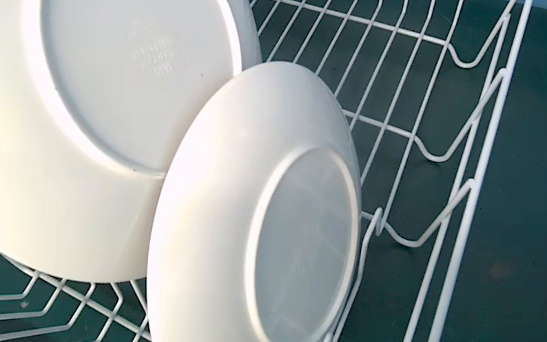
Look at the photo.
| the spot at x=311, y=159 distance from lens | 26.6 cm |
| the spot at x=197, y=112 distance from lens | 24.5 cm |
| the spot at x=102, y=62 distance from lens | 21.4 cm |
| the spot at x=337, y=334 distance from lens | 33.6 cm |
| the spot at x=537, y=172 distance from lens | 39.5 cm |
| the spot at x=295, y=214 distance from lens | 25.9 cm |
